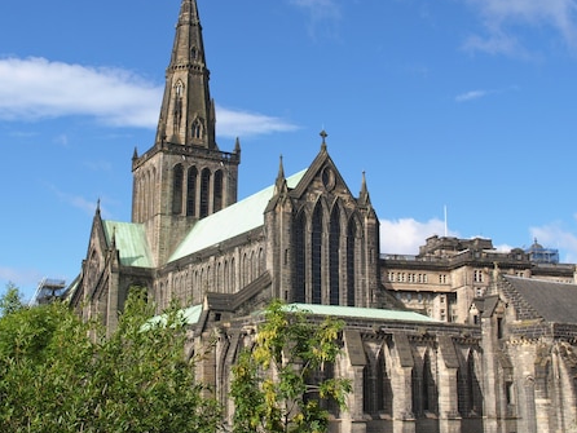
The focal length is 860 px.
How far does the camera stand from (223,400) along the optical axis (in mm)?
63115

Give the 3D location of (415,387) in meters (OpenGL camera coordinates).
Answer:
(9.15, -12.27, -62.25)

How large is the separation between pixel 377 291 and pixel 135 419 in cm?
5228

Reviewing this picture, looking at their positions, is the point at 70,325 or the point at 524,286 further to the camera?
the point at 524,286

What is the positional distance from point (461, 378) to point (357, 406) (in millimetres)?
10479

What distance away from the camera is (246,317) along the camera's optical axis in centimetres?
6459

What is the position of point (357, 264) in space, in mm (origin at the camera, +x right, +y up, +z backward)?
(5956, -4128, -74360)

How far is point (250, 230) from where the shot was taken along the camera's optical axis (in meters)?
76.1

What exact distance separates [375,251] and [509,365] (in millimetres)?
15508

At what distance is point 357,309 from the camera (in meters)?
69.9

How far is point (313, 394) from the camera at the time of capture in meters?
58.5

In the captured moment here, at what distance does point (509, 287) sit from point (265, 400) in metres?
43.4

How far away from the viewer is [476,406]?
64.6 metres

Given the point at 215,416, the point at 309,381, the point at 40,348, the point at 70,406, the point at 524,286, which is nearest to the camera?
the point at 70,406

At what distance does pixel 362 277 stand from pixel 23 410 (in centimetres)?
5282

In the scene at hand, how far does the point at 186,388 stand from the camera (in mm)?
26043

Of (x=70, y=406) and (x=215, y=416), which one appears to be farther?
(x=215, y=416)

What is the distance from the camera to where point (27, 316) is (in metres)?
46.7

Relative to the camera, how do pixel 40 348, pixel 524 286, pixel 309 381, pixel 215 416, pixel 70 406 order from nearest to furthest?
pixel 70 406 → pixel 215 416 → pixel 40 348 → pixel 309 381 → pixel 524 286

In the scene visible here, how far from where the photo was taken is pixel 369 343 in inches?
2424

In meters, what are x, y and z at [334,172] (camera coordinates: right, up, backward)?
(3.98, 3.81, -74.69)

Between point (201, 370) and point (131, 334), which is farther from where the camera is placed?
point (201, 370)

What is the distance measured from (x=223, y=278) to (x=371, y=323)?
21883mm
